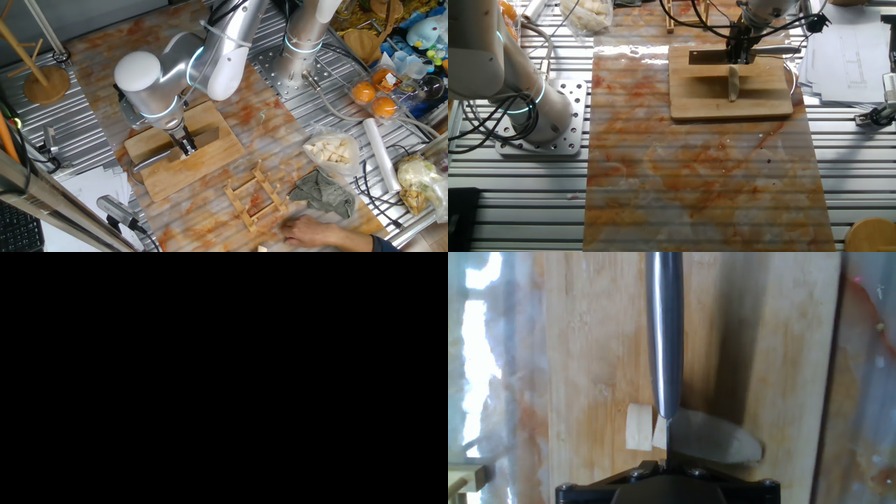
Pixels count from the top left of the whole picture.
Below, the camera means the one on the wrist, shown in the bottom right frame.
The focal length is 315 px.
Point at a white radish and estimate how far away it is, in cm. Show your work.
Pixel: (707, 437)
Edges: (710, 460), (721, 419)
Span in pixels = sqrt((721 - 710)^2 + (460 - 419)^2) = 42 px
True span ≈ 3.6 cm
Depth = focal length * true span / span in pixels = 315 * 3.6 / 42 = 27.0 cm
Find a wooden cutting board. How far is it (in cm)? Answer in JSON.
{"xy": [588, 343], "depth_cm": 26.2}
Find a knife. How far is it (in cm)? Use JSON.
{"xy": [663, 335], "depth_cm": 14.3}
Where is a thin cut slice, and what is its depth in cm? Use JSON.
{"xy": [637, 426], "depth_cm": 26.1}
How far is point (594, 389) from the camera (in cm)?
26.9
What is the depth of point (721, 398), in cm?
27.0
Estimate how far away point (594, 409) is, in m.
0.272
